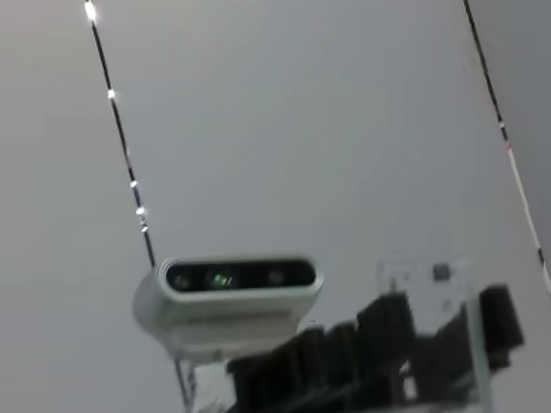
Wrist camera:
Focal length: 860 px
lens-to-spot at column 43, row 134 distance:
34.3 inches
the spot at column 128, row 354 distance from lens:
33.3 inches
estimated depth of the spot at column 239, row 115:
35.8 inches
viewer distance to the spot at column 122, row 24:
35.8 inches
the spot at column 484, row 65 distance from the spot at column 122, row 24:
15.6 inches
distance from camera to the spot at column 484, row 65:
37.8 inches
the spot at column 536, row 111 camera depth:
35.2 inches
